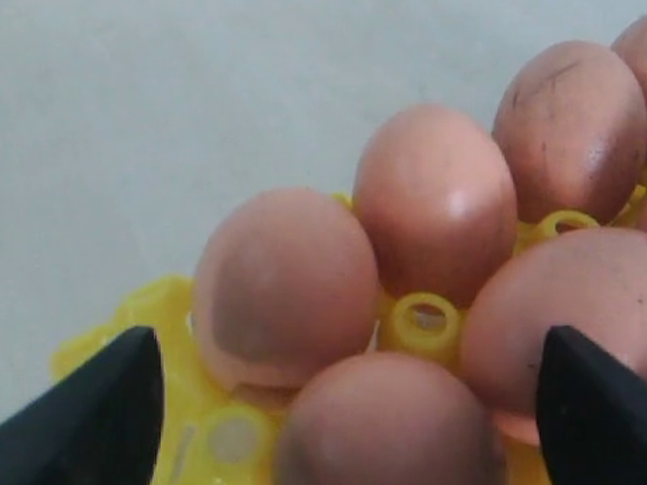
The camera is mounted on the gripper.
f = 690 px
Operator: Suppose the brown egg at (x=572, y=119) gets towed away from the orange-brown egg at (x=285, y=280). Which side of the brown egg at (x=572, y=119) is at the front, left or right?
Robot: Right
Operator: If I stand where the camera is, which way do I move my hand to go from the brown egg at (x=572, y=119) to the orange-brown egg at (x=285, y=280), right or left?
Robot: Left
